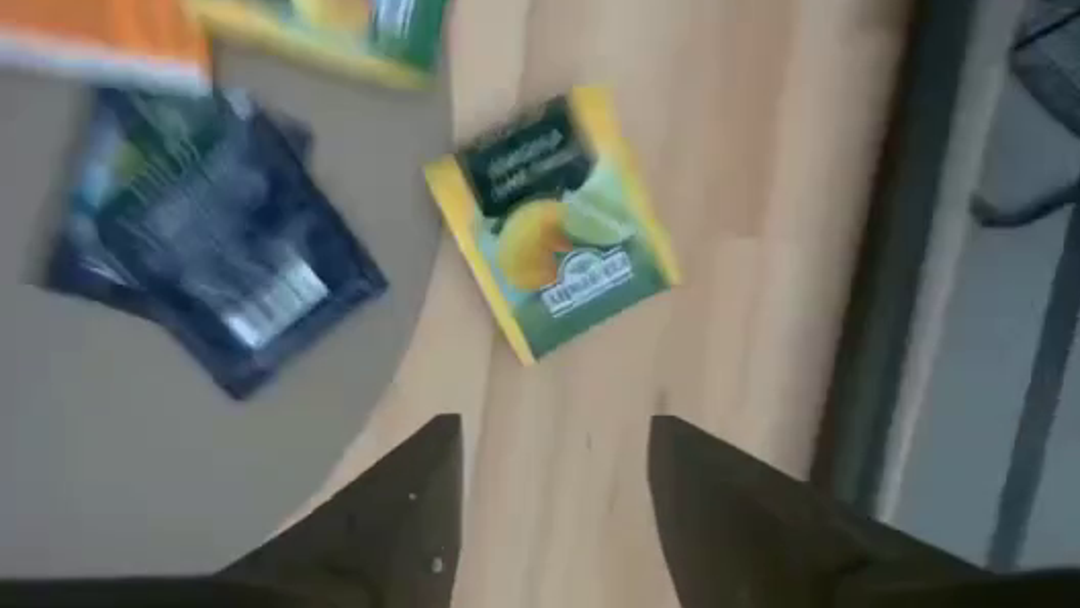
Which side of the image, left or right, is farther from the dark packet near 223,232? right
Of the dark packet near 223,232 or the yellow-green lemon packet near 541,193, which would a left-moving sweep hit last? the dark packet
